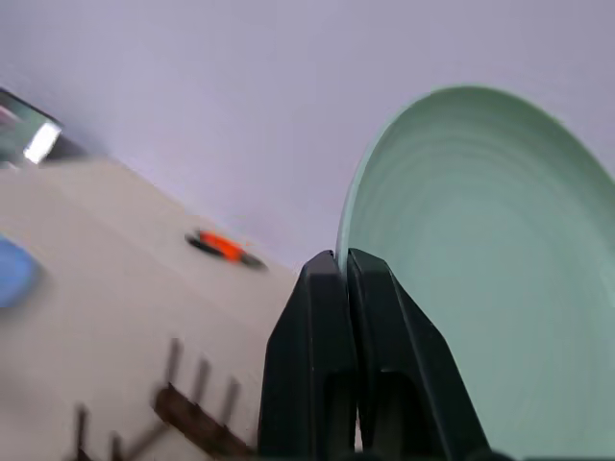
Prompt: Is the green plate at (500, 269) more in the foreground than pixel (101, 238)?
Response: Yes.

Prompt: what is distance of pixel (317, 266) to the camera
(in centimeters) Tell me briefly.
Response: Pixel (317, 266) is at a depth of 8.6 centimeters.

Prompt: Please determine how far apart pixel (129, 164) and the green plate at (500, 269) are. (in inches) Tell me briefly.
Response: The distance from pixel (129, 164) to the green plate at (500, 269) is 33.1 inches.

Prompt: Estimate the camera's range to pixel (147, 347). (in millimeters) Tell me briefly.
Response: The range from the camera to pixel (147, 347) is 460 millimeters.

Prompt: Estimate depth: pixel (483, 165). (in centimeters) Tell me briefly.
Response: Seen from the camera, pixel (483, 165) lies at a depth of 16.0 centimeters.

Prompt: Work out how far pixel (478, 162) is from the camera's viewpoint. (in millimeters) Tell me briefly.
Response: The z-distance from the camera to pixel (478, 162) is 158 millimeters.

